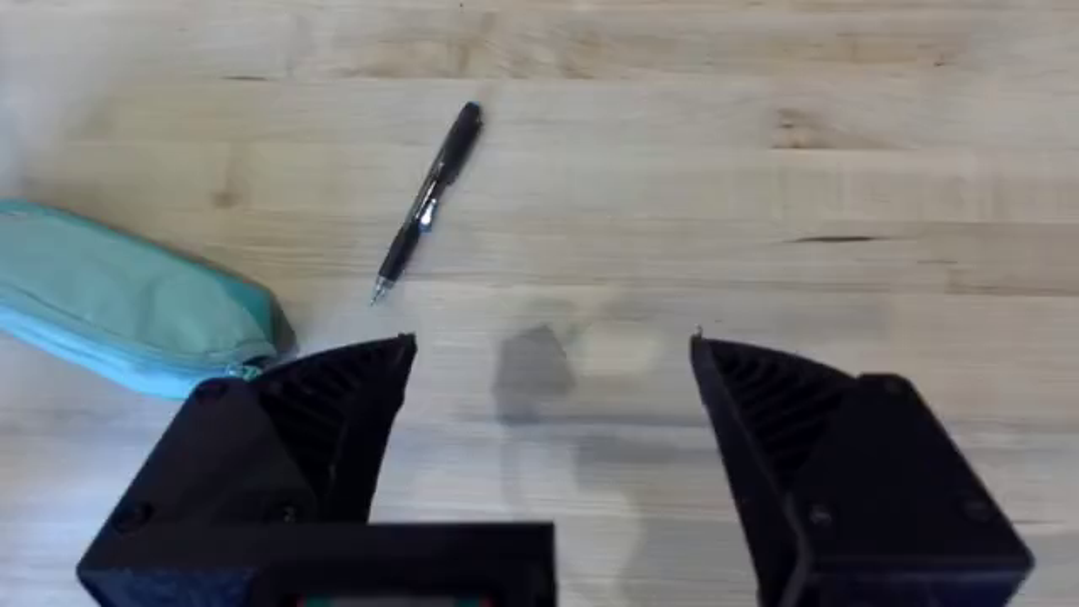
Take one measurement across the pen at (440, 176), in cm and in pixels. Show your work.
Actual size: about 14.2 cm
Opposite edges: (380, 297), (478, 104)
Size in the image = sqrt((478 - 380)^2 + (297 - 104)^2) = 216 px
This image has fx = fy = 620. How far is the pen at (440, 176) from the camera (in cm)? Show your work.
Distance from the camera = focal length * actual size / size in the image = 620 * 14.2 / 216 = 40.8 cm
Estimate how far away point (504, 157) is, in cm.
40.9
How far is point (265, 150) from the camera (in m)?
0.42
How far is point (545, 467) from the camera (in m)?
0.40
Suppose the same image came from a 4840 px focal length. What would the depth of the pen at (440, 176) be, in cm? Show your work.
Distance from the camera = focal length * actual size / size in the image = 4840 * 14.2 / 216 = 318.2 cm
